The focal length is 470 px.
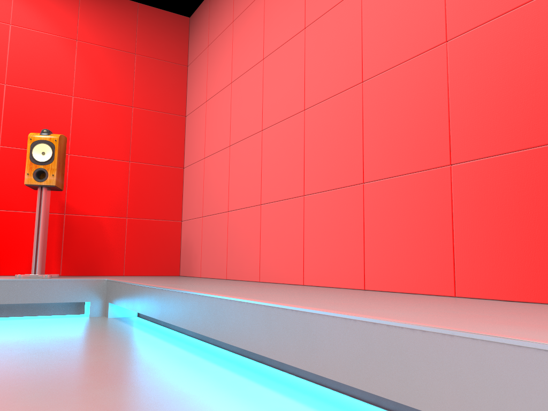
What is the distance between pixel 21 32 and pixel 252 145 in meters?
2.23

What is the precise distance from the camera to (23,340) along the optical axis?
85.9 inches

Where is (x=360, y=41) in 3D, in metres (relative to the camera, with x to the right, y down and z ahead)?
(0.43, -0.81, 2.35)

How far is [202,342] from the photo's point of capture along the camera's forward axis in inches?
86.8

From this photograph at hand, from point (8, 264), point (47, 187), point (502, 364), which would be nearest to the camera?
point (502, 364)

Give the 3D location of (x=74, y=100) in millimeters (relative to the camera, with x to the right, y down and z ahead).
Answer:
(-1688, -888, 4007)

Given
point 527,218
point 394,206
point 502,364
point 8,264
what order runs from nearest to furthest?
point 502,364, point 527,218, point 394,206, point 8,264

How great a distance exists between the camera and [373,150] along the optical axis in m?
2.21

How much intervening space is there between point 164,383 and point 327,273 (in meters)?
1.19

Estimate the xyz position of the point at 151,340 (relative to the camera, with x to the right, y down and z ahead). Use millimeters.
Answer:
(-581, 637, 2246)

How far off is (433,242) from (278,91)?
1.56 metres

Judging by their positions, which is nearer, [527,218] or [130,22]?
[527,218]

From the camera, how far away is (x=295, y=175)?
9.08ft

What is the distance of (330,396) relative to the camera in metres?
1.31

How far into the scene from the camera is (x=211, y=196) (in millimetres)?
3823

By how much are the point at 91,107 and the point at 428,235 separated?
3.23 metres

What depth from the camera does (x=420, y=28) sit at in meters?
2.01

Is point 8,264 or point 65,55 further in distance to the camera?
point 65,55

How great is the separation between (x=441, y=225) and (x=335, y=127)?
858mm

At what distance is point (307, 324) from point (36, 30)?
3.82 meters

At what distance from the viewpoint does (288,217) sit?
9.19 ft

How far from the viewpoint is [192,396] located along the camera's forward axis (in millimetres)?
1294

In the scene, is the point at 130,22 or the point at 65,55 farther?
the point at 130,22
